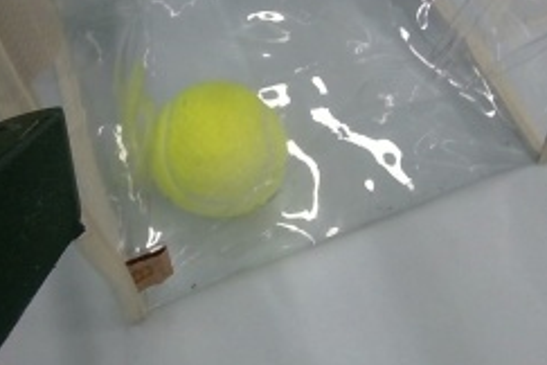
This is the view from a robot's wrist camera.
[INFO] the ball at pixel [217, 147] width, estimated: 6.5 cm
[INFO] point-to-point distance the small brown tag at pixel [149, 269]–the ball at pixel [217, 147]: 5.8 cm
